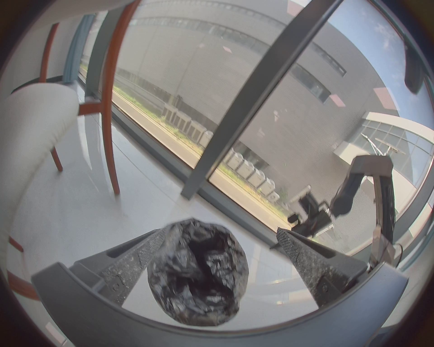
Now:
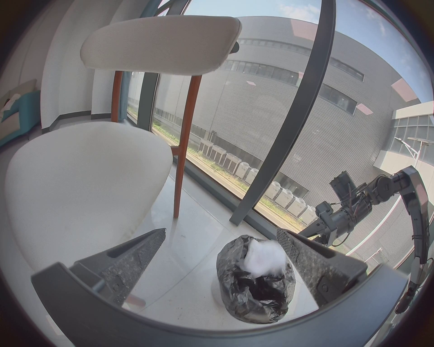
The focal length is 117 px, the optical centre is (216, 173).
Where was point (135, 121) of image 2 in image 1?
[84, 80]
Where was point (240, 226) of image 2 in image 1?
[194, 200]
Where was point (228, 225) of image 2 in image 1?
[179, 200]
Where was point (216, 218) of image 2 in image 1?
[164, 190]
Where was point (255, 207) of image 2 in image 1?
[211, 179]
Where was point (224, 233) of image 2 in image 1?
[174, 210]
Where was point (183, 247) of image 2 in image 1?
[125, 227]
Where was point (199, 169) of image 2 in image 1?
[149, 134]
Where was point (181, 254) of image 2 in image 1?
[123, 236]
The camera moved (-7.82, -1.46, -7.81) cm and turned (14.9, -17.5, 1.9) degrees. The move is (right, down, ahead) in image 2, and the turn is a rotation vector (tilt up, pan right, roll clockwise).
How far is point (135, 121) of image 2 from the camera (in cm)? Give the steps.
In image 1: (84, 80)
Lens distortion: too large to triangulate
Estimated depth ~ 133.4 cm
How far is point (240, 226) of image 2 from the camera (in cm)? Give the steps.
In image 1: (194, 200)
Lens distortion: small
Without the rotation = (194, 200) rotated by (-14.9, 17.5, -1.9) degrees = (231, 235)
Parallax in x = 231 - 240 = -9 px, too small to triangulate
Estimated depth ~ 64.1 cm
